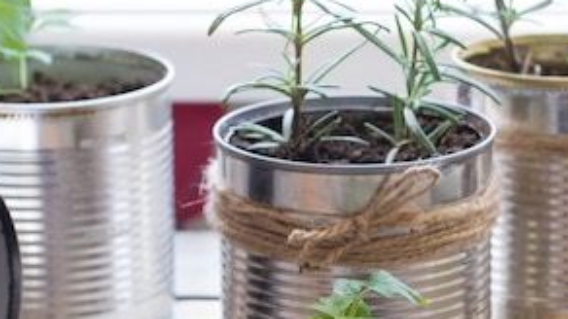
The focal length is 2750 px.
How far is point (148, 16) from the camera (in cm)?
124.9
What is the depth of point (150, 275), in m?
1.068
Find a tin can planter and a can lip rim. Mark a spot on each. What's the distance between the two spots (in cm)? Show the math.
Tin can planter: pixel (351, 242), depth ≈ 95.0 cm
Can lip rim: pixel (341, 168), depth ≈ 94.4 cm
Gap in the image plane ≈ 2.6 cm
Depth gap = 95.0 - 94.4 = 0.6 cm
Straight-line distance = √(gap in the image plane² + depth gap²) = √(2.6² + 0.6²) = 2.7 cm
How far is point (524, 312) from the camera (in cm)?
104.8
